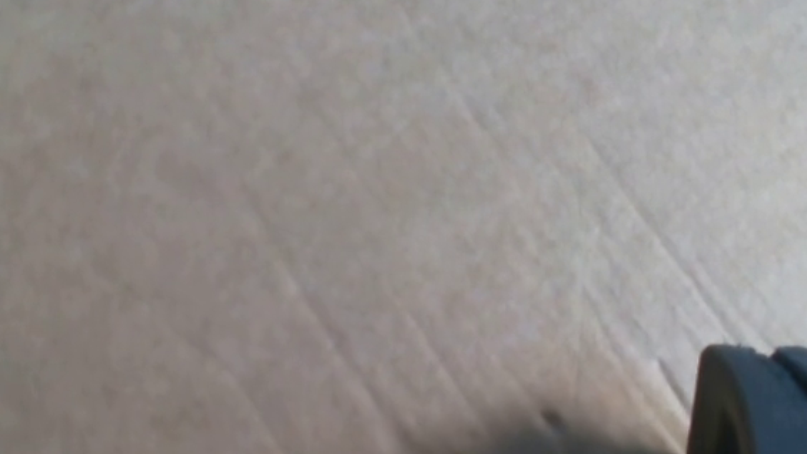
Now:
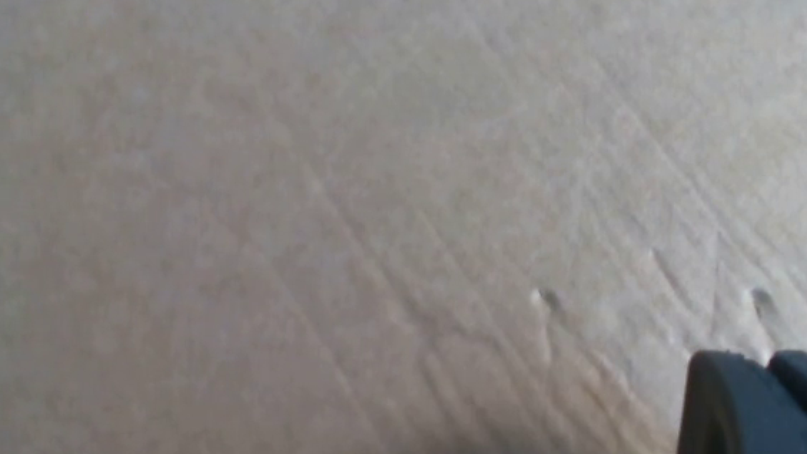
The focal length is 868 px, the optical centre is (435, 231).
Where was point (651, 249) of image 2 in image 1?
[657, 360]
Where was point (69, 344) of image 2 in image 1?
out of view
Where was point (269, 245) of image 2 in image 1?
[236, 361]
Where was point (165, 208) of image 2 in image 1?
[110, 316]
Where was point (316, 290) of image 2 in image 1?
[293, 416]
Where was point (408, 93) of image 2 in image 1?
[392, 176]
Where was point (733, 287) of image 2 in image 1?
hidden
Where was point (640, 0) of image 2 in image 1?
[632, 75]
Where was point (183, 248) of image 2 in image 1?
[133, 367]
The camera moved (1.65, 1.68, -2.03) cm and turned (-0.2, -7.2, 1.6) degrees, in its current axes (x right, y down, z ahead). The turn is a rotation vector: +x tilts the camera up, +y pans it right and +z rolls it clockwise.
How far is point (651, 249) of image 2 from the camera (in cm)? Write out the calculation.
In image 1: (657, 360)
Lens distortion: small
Corrected for the turn = (657, 360) rotated by (0.2, 7.2, -1.6) degrees = (781, 354)
Parallax in x = 781 - 651 = 130 px
Pixels from centre = 781 - 435 = 346 px
Depth = (focal length × move right - pixels from centre × move ahead) / parallax = (868 × 1.65 - 346 × (-2.03)) / 130 = (1432.2 - (-702.38)) / 130 = 2134.58 / 130 = 16.4 cm
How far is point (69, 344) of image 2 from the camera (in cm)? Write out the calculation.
In image 1: out of view, so can't triangulate
Estimated depth ≈ 13.9 cm
